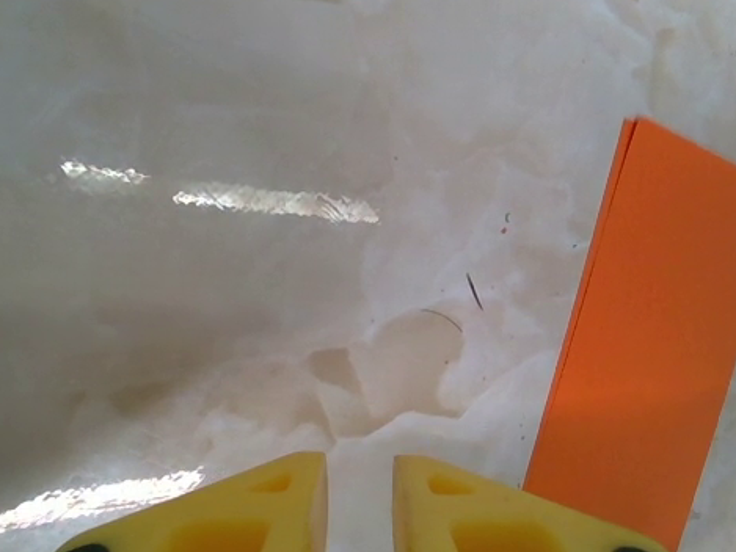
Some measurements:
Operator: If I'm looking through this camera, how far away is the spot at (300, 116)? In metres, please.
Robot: 0.107m
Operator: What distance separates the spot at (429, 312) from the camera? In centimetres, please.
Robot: 13.4cm
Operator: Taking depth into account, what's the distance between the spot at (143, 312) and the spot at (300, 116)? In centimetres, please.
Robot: 4.2cm
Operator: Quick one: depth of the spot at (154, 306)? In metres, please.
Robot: 0.100m
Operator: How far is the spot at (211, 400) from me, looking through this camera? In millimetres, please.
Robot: 110mm
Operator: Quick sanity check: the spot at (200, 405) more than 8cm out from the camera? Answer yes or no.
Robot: yes
